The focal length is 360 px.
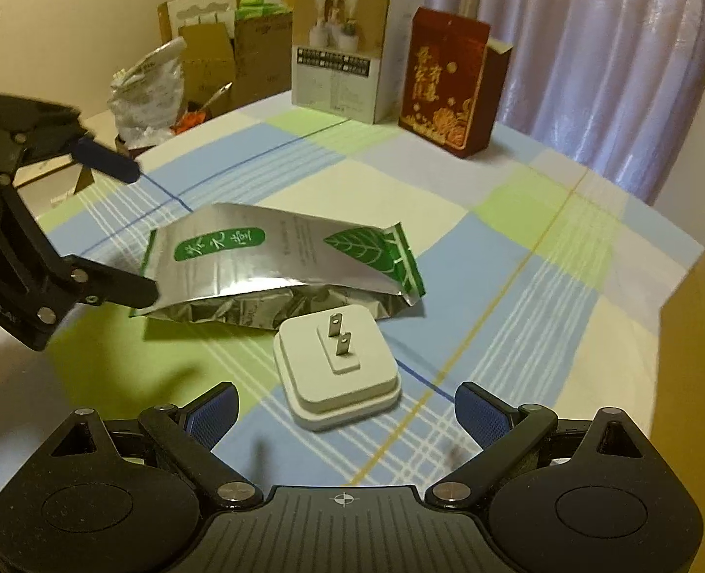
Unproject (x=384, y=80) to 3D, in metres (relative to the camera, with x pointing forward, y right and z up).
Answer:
(0.404, 0.041, 0.256)

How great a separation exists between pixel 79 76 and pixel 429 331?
63.57 inches

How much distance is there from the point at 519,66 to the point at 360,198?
1.191 metres

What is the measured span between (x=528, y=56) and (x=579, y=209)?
1055 millimetres

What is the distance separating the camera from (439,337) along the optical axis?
23.6 cm

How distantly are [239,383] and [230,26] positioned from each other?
1067 mm

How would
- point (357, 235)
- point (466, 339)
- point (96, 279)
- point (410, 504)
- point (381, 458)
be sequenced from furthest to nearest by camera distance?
1. point (357, 235)
2. point (466, 339)
3. point (381, 458)
4. point (96, 279)
5. point (410, 504)

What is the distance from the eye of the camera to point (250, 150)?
38.4cm

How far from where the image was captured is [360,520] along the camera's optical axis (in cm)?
4.8

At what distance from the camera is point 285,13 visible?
945mm

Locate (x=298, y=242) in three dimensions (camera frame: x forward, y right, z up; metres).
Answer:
(0.231, -0.034, 0.028)

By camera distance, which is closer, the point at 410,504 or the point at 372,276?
the point at 410,504

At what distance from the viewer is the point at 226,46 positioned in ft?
2.851

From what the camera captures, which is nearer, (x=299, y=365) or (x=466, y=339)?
(x=299, y=365)

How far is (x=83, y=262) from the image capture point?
125 mm

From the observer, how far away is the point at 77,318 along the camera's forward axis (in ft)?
0.711

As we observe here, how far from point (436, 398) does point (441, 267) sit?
0.110 m

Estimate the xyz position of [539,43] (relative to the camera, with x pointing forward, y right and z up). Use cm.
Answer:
(96.7, 66.5, 86.4)

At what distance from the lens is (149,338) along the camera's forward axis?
0.215m

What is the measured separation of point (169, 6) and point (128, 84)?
0.428 meters

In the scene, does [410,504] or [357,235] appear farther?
[357,235]

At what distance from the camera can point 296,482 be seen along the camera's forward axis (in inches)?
6.55

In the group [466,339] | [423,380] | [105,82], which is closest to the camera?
[423,380]
